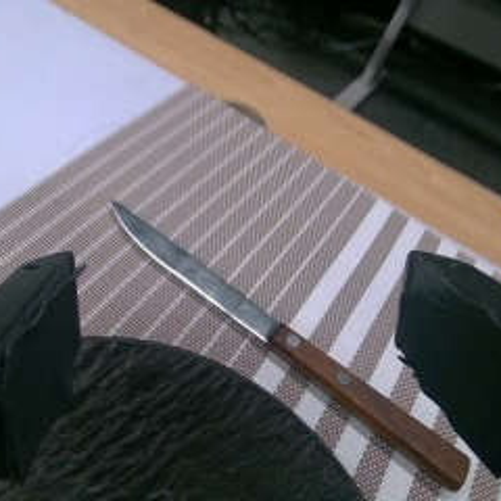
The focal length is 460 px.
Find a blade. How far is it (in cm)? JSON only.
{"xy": [159, 247], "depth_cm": 23.7}
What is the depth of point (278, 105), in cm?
35.8
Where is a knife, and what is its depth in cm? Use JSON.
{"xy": [443, 462], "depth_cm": 19.0}
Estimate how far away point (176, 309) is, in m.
0.22
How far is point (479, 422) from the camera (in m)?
0.07
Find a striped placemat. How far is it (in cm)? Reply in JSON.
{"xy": [301, 236], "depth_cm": 26.0}
